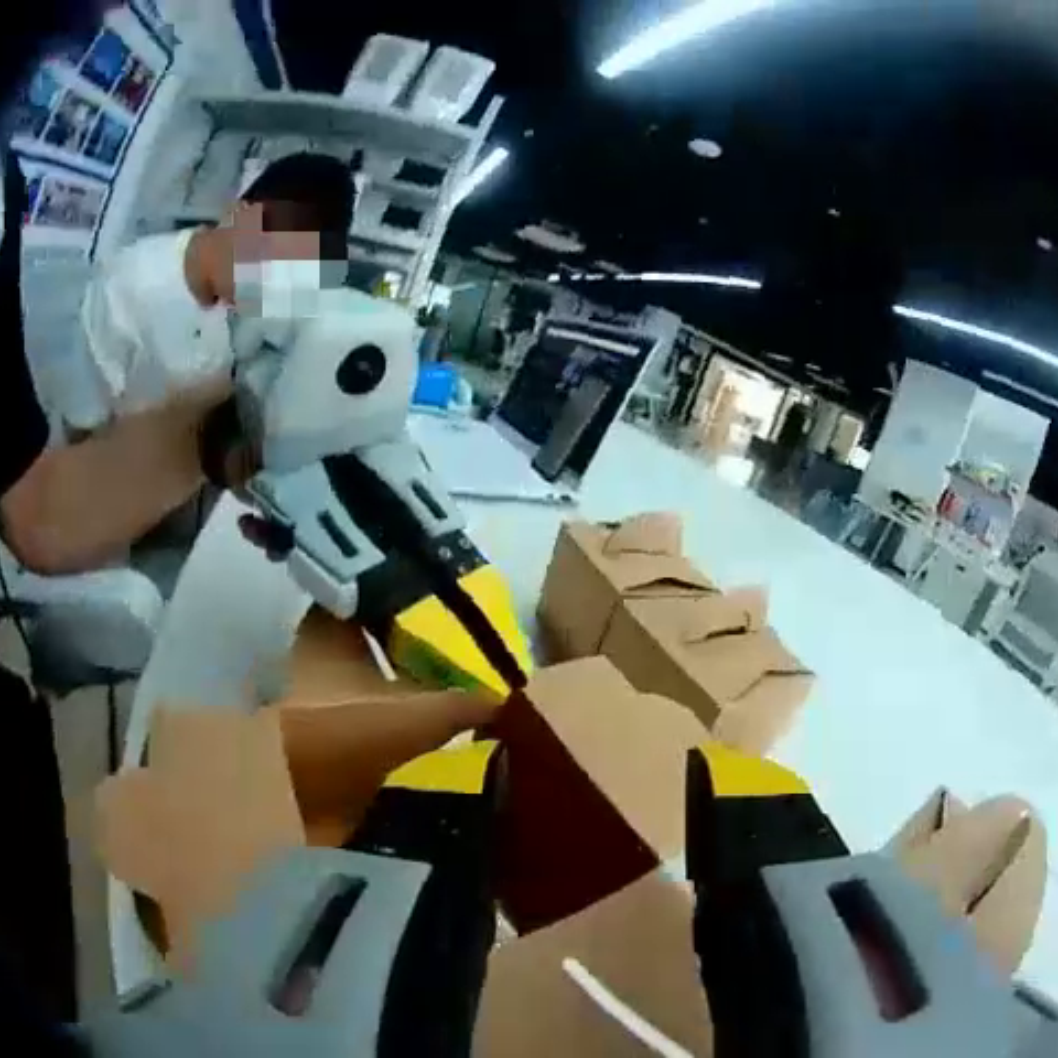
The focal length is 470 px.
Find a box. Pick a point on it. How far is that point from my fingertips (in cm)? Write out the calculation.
Where the fingertips would meet: at (635, 720), depth ≈ 12.8 cm
Box: at (629, 560), depth ≈ 32.0 cm
Ahead = object depth - fingertip depth = 32.0 - 12.8 = 19.2 cm
Right of the fingertips ≈ 1.1 cm
Down from the fingertips ≈ -3.5 cm
Straight-line distance = sqrt(ahead^2 + right^2 + down^2) = sqrt(19.2^2 + 1.1^2 + (-3.5)^2) = 19.5 cm
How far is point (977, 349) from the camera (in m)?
2.964
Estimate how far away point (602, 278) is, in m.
4.989
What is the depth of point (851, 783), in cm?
27.8
